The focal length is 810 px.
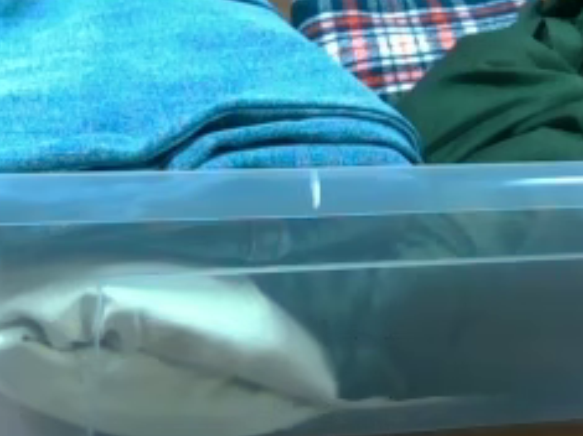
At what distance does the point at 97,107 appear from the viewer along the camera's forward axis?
0.817 feet

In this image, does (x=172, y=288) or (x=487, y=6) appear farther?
(x=487, y=6)

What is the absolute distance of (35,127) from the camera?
236 mm

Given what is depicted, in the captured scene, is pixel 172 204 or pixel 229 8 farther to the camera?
pixel 229 8

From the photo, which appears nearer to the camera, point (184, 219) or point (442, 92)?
point (184, 219)

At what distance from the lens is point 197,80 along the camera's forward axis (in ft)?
0.903

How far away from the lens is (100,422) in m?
0.256

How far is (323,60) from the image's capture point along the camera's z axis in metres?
0.299

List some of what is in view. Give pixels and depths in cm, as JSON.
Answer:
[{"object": "cream cloth", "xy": [152, 343], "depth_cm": 23.3}, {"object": "blue cloth", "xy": [93, 45], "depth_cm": 29.0}, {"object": "container", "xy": [311, 191], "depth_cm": 20.0}]

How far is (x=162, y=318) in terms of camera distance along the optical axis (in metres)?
0.225

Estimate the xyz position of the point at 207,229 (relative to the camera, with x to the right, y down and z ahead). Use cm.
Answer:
(-2.2, 0.3, 21.1)

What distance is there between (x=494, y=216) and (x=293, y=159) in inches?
2.29

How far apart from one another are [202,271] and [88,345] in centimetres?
4.1

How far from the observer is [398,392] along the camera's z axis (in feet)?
0.923

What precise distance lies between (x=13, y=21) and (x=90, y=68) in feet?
0.205

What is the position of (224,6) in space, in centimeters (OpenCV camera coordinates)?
(-2.8, -8.9, 33.1)

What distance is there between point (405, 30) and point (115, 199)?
0.210 metres

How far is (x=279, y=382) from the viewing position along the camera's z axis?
10.14 inches
